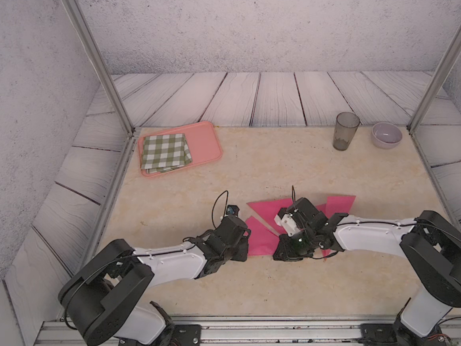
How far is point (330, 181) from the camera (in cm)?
107.2
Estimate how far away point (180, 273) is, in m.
0.576
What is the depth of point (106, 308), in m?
0.429
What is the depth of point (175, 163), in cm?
111.0
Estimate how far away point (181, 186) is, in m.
1.061
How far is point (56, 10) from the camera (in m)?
0.839
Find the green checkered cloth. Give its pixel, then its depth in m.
(160, 154), 1.139 m
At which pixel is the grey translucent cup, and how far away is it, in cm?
(346, 125), 107.0 cm
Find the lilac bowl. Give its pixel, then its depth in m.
(385, 135), 1.165 m
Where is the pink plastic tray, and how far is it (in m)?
(204, 138), 1.206 m
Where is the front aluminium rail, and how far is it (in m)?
(222, 340), 0.758 m
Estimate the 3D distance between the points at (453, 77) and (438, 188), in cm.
39.5
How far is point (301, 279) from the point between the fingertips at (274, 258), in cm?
9.4
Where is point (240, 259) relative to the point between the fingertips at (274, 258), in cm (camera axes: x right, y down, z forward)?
-9.6, -2.0, -5.7
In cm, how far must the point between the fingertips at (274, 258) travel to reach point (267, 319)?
15.5
